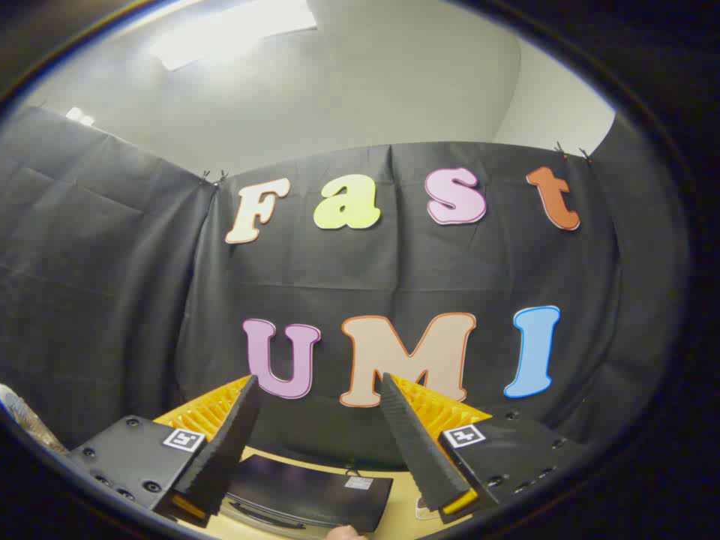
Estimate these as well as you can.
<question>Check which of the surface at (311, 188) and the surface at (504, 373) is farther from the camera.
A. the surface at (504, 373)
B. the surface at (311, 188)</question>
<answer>B</answer>
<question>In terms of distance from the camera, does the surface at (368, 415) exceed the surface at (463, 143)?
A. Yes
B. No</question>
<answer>B</answer>
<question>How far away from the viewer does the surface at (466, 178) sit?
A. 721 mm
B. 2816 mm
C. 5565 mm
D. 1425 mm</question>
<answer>A</answer>
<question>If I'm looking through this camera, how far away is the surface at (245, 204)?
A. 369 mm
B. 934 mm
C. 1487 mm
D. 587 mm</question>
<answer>B</answer>
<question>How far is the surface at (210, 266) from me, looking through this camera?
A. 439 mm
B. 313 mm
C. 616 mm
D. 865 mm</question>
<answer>D</answer>
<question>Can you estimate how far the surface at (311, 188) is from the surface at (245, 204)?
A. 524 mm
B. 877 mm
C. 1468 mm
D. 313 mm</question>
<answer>D</answer>
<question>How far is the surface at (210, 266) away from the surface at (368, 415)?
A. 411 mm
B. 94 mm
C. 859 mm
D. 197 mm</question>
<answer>C</answer>
